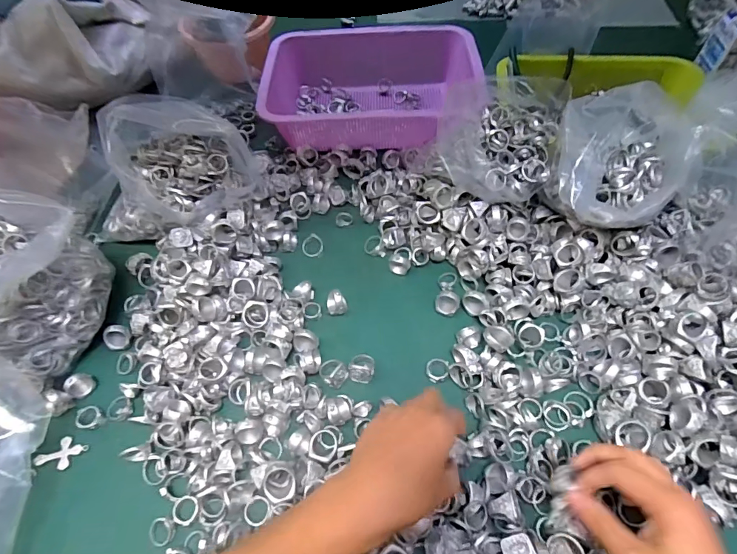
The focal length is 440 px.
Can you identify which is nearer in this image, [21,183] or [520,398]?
[520,398]

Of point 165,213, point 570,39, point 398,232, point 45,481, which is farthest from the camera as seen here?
point 570,39

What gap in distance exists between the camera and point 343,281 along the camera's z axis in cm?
50.3

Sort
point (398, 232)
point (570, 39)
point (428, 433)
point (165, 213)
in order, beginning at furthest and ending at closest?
point (570, 39) > point (398, 232) > point (165, 213) > point (428, 433)

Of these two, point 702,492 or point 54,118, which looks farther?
point 54,118

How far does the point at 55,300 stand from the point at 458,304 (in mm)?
386

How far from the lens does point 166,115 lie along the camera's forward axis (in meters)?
0.461

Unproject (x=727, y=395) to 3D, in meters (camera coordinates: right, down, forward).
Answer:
(0.303, 0.100, 0.373)

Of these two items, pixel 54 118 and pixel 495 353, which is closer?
pixel 495 353

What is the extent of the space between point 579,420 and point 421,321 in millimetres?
173

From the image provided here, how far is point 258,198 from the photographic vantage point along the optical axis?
534 mm

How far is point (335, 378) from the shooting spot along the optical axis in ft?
1.386

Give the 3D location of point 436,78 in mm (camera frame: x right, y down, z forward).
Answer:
(110, -320, 710)

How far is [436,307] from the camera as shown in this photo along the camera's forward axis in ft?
1.551

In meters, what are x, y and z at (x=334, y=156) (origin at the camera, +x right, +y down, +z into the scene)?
(-0.047, -0.165, 0.604)

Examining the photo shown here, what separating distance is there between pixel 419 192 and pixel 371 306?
155 mm

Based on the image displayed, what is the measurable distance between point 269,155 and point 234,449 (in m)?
0.391

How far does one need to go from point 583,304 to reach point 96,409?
48.7cm

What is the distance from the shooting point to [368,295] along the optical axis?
1.613ft

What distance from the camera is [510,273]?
1.545 feet

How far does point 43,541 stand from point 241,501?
168 mm

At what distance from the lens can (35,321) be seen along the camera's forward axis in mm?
400

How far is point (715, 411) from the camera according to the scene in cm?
36.8
